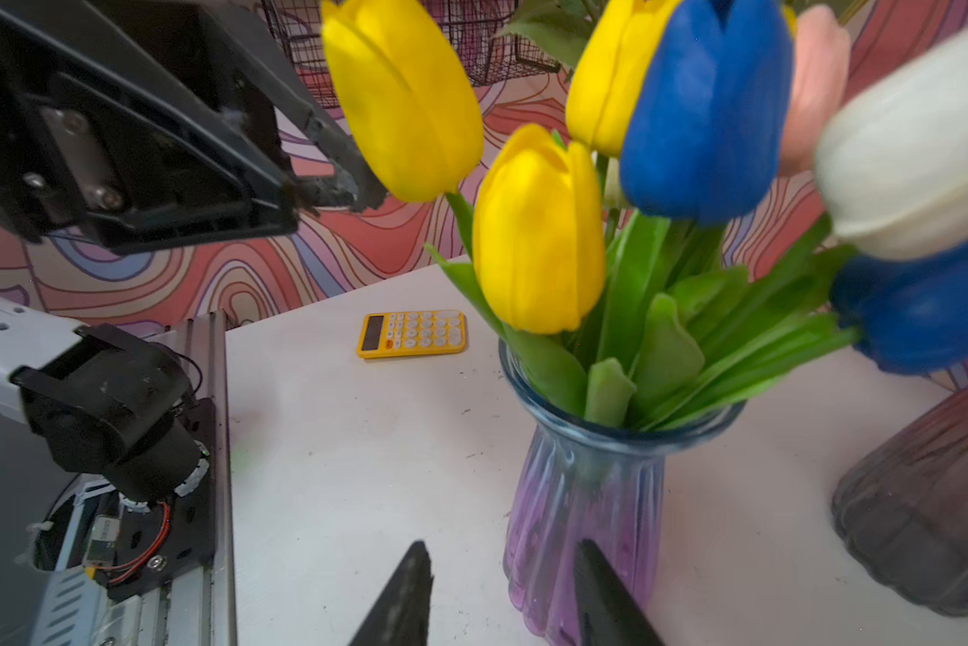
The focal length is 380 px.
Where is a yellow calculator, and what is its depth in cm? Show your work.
Pixel: (398, 334)
Endpoints: (360, 336), (465, 330)
Size in pixels = √((465 − 360)² + (336 − 330)²) = 105 px
Actual size ≈ 14.1 cm
Depth = focal length × actual size / size in pixels = 380 × 14.1 / 105 = 51.0 cm
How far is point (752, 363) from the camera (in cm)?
12.8
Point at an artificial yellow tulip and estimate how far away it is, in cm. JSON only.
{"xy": [607, 79], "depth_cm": 11.5}
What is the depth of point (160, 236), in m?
0.14
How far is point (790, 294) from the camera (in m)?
0.12
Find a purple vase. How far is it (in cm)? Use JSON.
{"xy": [589, 491], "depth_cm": 18.1}
